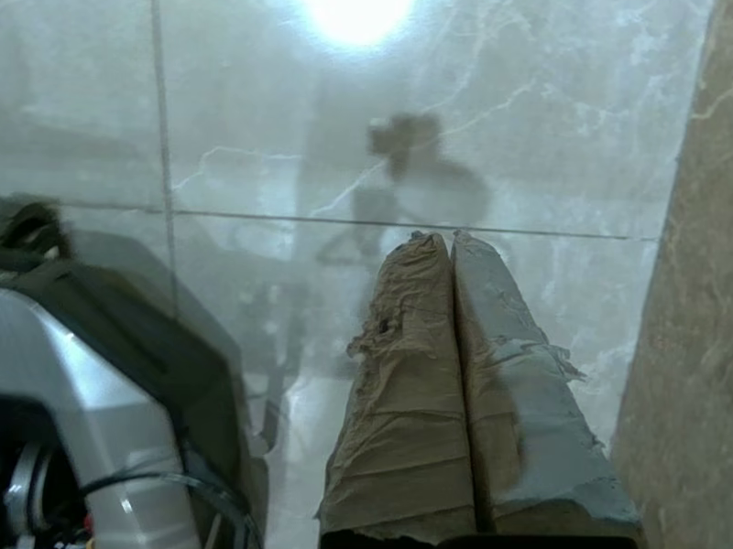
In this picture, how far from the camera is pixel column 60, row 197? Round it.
64 cm
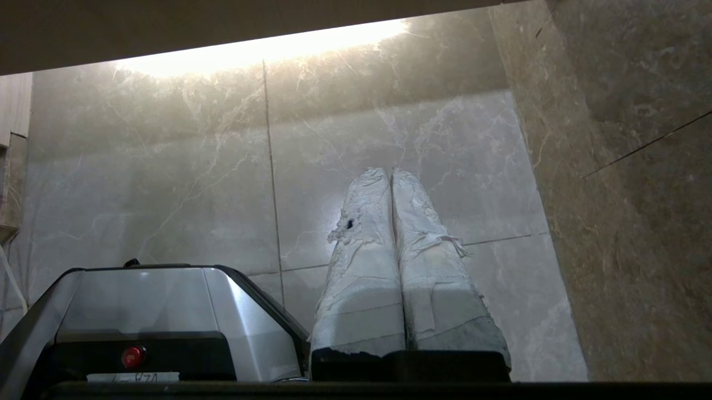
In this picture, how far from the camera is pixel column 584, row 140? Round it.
57 cm
